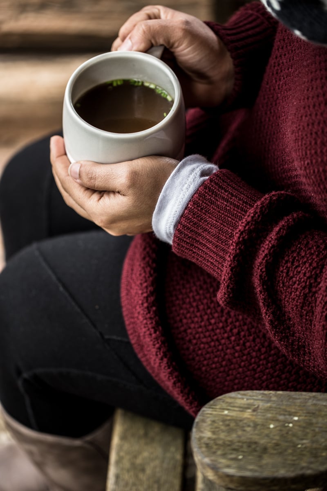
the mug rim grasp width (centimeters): 9.3
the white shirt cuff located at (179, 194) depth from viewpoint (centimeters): 63.4
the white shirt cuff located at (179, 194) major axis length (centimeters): 7.4
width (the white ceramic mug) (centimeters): 9.7
